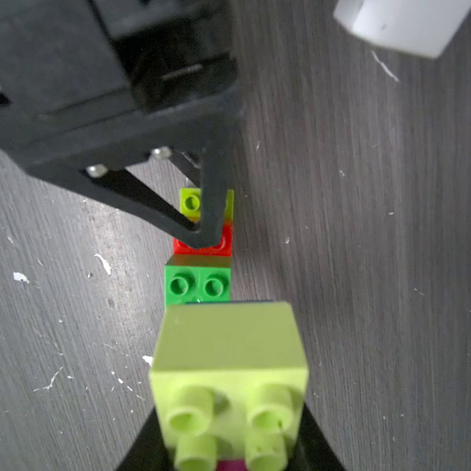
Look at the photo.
Robot, how far are your fingertips from the yellow-green brick @ (229, 358)?
It measures 4.3 cm.
